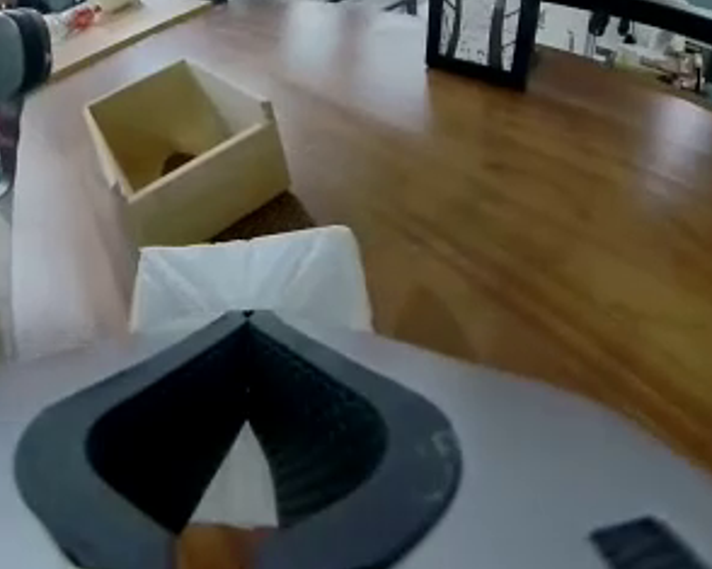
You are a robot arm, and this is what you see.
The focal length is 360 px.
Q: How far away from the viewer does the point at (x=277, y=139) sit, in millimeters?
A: Close to 224 mm.
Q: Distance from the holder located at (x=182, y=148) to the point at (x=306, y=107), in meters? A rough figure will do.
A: 0.13 m or so.
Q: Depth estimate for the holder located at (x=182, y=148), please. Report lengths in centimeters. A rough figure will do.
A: 30 cm, roughly.
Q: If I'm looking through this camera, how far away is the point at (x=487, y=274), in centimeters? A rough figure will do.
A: It's roughly 22 cm from the lens.
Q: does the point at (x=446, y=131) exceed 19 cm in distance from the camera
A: Yes
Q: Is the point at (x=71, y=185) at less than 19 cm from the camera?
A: No
